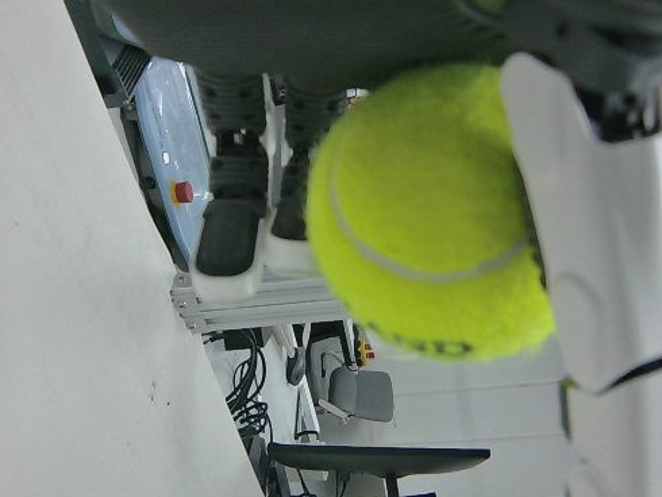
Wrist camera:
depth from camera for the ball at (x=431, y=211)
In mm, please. It's roughly 99 mm from the lens.
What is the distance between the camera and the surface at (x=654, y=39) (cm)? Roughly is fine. The camera is 7 cm from the surface at (x=654, y=39).
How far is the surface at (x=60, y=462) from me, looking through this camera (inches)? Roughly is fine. It's 17 in away.
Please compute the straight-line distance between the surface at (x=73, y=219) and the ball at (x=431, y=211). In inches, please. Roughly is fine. I get 18 in.
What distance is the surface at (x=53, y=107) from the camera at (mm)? The depth is 476 mm.
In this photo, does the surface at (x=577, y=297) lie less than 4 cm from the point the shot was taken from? Nope
